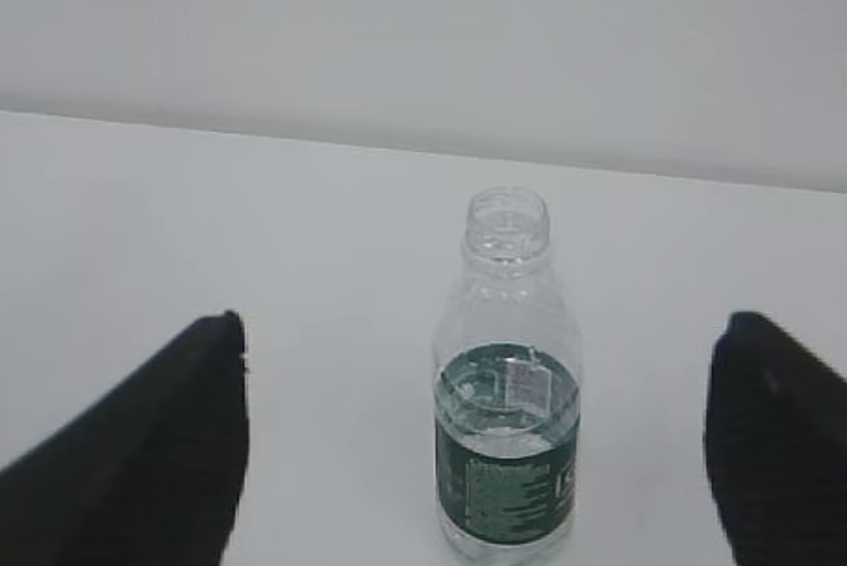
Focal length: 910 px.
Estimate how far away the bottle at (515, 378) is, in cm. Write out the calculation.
True size ~ 5.5 cm
Opposite edges: (435, 381), (580, 377)
Size in the image = sqrt((580 - 435)**2 + (381 - 377)**2) = 145 px
Distance = focal length * true size / size in the image = 910 * 5.5 / 145 = 34.5 cm
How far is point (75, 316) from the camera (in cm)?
51.9
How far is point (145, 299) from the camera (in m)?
0.530
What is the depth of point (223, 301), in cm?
52.9
